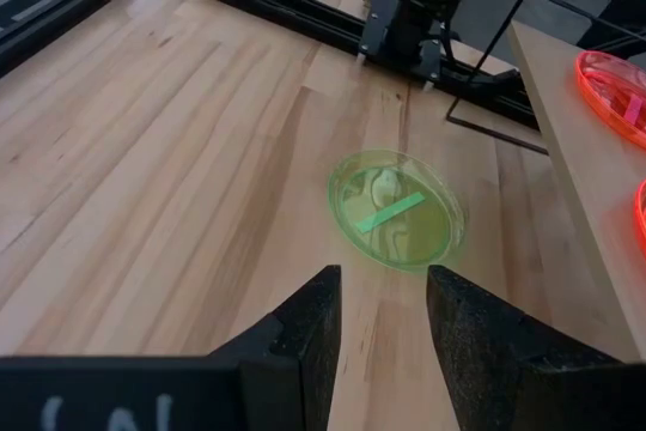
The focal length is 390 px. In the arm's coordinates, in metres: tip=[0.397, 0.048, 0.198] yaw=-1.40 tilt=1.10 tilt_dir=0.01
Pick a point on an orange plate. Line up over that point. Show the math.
Orange plate: at (635, 103)
Where the gripper would land: below the image
Offset right in the image ≈ 0.298 m
Offset up in the image ≈ 0.292 m
Image right, in the arm's axes = (cos(yaw), sin(yaw)) = (cos(-1.40), sin(-1.40)) = (0.170, -0.985)
Image up, in the arm's axes = (-sin(yaw), cos(yaw)) = (0.985, 0.170)
Move = offset right × image right + offset up × image up = 0.298 × (0.170, -0.985) + 0.292 × (0.985, 0.170) = (0.338, -0.244) m
Goal = tip + move = (0.397, 0.048) + (0.338, -0.244) = (0.735, -0.196) m
Distance to move = √(0.338² + (-0.244)²) = 0.417 m
Lined up before moving (within 0.02 m)? 0.417 ≥ 0.02, so no
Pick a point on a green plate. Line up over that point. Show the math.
Green plate: at (398, 216)
Where the gripper would land: below the image
Offset right in the image ≈ 0.097 m
Offset up in the image ≈ 0.220 m
Image right, in the arm's axes = (cos(yaw), sin(yaw)) = (cos(-1.40), sin(-1.40)) = (0.170, -0.985)
Image up, in the arm's axes = (-sin(yaw), cos(yaw)) = (0.985, 0.170)
Move = offset right × image right + offset up × image up = 0.097 × (0.170, -0.985) + 0.220 × (0.985, 0.170) = (0.233, -0.058) m
Goal = tip + move = (0.397, 0.048) + (0.233, -0.058) = (0.630, -0.010) m
Distance to move = √(0.233² + (-0.058)²) = 0.240 m
Lined up before moving (within 0.02 m)? 0.240 ≥ 0.02, so no
